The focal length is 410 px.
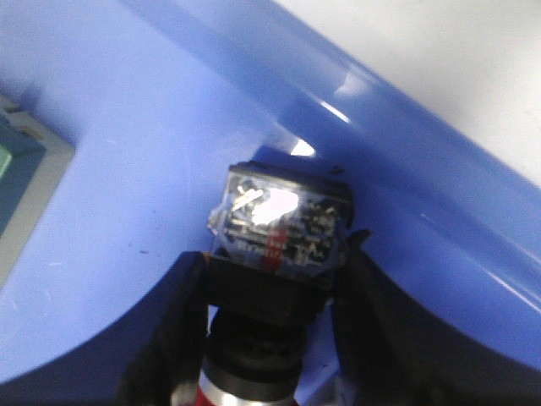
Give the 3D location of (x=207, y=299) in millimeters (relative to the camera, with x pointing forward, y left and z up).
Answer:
(113, 17, -31)

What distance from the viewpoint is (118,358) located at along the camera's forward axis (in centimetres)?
6.6

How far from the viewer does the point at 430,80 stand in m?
0.134

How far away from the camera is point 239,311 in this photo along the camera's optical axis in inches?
4.35

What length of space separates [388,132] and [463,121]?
0.130ft

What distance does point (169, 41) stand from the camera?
14.2cm

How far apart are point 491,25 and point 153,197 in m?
0.125

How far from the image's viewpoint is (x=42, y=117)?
0.503ft

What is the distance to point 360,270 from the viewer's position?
104mm

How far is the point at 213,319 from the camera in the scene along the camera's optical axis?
4.66 inches

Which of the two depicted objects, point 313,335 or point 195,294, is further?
point 313,335

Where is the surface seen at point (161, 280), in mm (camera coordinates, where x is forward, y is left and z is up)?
(102, 27, -24)

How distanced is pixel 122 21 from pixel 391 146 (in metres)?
0.101

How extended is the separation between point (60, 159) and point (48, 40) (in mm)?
43

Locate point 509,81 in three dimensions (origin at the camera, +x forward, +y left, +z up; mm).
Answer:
(130, -74, 32)

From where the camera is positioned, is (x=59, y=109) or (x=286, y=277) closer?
(x=286, y=277)

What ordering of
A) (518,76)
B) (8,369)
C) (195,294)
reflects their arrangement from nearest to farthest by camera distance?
1. (195,294)
2. (518,76)
3. (8,369)

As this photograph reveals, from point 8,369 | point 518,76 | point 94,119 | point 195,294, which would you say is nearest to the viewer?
point 195,294

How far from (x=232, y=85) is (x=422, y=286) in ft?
0.303

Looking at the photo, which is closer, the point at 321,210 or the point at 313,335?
the point at 321,210

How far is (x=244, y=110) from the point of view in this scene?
5.57 inches

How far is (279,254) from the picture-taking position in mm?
108

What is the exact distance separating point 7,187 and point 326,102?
0.336 feet
